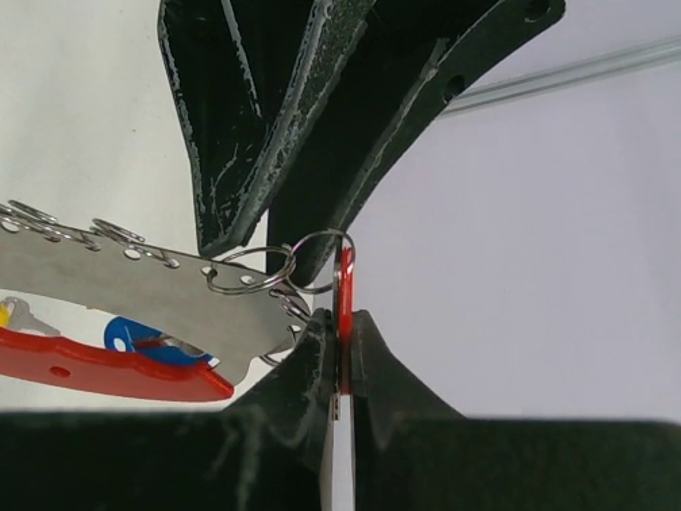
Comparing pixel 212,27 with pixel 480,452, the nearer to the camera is pixel 480,452.
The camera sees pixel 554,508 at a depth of 3 centimetres.
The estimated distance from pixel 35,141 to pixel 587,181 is 74 centimetres.
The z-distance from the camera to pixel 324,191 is 15 centimetres.
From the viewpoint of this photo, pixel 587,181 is 81 centimetres away.
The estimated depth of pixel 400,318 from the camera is 84 centimetres.
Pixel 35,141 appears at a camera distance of 44 centimetres.
